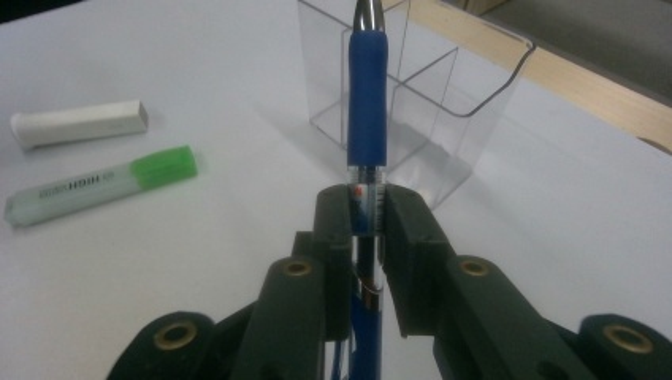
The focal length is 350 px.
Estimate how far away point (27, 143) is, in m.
0.261
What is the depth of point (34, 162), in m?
0.262
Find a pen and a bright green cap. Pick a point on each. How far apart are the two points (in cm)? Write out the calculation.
Pen: at (43, 201), depth ≈ 22.4 cm
Bright green cap: at (167, 167), depth ≈ 24.3 cm
Difference across the image ≈ 7.6 cm
Depth difference = 24.3 - 22.4 = 1.9 cm
Distance = sqrt(difference across the image^2 + depth difference^2) = sqrt(7.6^2 + 1.9^2) = 7.8 cm
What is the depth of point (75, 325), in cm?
19.1
